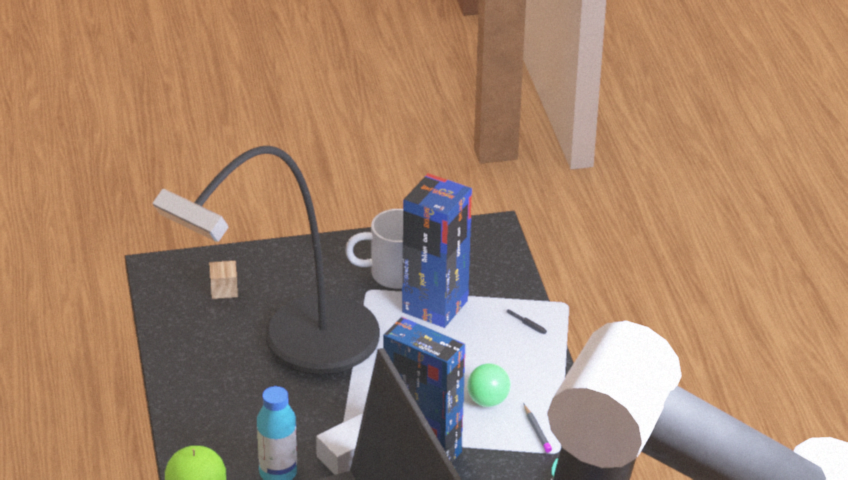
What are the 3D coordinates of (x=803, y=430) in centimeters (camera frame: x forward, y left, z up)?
(406.5, -70.4, -35.4)

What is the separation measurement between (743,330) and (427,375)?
68.07 inches

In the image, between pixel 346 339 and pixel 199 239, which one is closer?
pixel 346 339

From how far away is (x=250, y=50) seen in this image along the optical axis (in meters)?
5.039

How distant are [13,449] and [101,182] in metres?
0.816

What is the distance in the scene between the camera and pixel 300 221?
4.539 metres

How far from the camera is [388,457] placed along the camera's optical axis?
2623 millimetres

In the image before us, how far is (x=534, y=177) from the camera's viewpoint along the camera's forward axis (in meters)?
4.670

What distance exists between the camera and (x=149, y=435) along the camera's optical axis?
4030 millimetres

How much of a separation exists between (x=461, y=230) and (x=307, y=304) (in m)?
0.241

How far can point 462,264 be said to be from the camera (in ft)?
9.680

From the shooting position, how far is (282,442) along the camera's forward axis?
2.690m

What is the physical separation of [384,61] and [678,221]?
0.853 m

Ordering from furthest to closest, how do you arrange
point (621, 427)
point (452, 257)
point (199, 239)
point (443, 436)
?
1. point (199, 239)
2. point (452, 257)
3. point (443, 436)
4. point (621, 427)

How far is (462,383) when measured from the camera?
270.3 cm

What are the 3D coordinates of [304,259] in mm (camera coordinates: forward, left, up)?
(3082, 168, -27)

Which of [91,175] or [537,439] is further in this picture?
[91,175]
